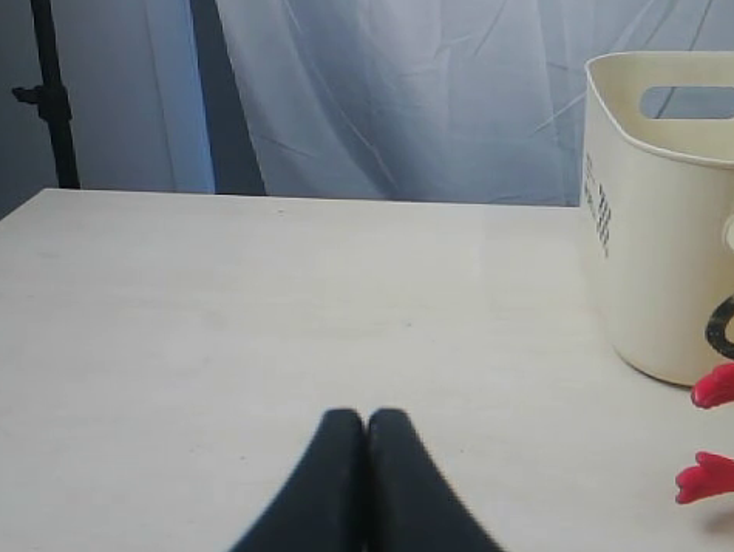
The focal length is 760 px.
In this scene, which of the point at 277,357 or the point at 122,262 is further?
the point at 122,262

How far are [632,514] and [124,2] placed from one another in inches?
37.28

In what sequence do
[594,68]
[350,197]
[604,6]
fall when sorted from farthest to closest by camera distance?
[350,197], [604,6], [594,68]

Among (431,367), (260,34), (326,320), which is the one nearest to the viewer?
(431,367)

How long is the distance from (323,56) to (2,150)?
1.657 feet

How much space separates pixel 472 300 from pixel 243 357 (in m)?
0.17

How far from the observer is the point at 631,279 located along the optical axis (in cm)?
44.1

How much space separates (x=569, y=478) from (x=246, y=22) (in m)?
0.71

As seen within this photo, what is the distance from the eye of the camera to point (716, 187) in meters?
0.38

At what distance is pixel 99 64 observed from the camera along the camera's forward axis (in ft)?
3.61

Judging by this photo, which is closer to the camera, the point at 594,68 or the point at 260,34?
the point at 594,68

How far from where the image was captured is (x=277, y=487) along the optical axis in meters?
0.39

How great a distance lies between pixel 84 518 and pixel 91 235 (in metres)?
0.33

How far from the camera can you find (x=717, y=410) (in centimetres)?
43.2

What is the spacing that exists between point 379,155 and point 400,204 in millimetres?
249

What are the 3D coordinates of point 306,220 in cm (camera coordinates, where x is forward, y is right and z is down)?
(66.7, -5.3, -4.9)

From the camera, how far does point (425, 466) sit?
97mm

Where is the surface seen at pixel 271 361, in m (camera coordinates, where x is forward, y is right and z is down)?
(0.483, -0.061, 0.054)

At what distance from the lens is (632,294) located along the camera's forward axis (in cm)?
44.2

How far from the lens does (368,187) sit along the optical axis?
969mm

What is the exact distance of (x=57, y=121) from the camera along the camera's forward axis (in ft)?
2.65

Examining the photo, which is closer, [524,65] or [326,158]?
[524,65]

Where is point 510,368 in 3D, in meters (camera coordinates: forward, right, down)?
(0.469, 0.088, 0.057)
